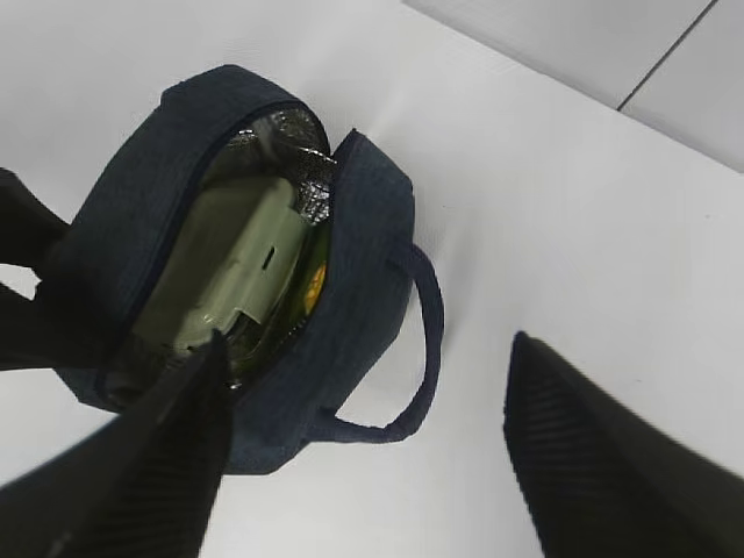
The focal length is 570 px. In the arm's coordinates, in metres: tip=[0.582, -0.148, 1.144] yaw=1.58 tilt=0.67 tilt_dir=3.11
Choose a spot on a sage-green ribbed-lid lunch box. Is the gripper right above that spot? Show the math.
Sage-green ribbed-lid lunch box: pixel (238, 273)
Where the gripper would land: (348, 395)
Error right in the picture ≈ -0.073 m
Error up in the picture ≈ 0.077 m
Picture right, in the arm's axes = (cos(yaw), sin(yaw)) = (cos(1.58), sin(1.58)) = (-0.009, 1.000)
Picture up, in the arm's axes = (-sin(yaw), cos(yaw)) = (-1.000, -0.009)
Move = error right · picture right + error up · picture up = -0.073 · (-0.009, 1.000) + 0.077 · (-1.000, -0.009) = (-0.076, -0.074) m
Goal = tip + move = (0.582, -0.148) + (-0.076, -0.074) = (0.506, -0.222) m
Length of the move = √((-0.076)² + (-0.074)²) = 0.106 m
Lined up (within 0.02 m)? 0.106 ≥ 0.02, so no
